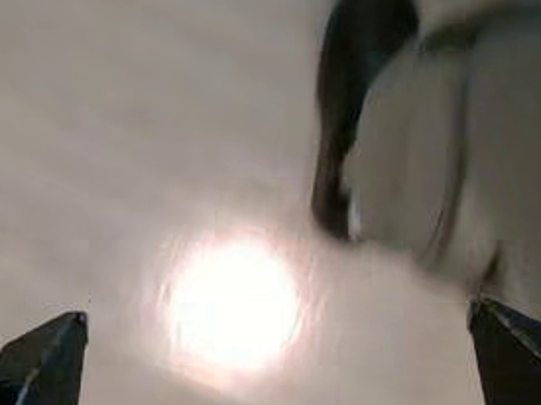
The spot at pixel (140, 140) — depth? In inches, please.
about 23.7 inches
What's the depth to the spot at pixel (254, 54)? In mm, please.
about 589 millimeters
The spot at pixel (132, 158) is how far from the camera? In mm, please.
about 604 millimeters
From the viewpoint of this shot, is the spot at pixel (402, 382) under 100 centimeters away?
yes
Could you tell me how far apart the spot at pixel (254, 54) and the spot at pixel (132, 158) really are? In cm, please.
about 12.1 centimeters
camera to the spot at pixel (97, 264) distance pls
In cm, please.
about 61.6 centimeters
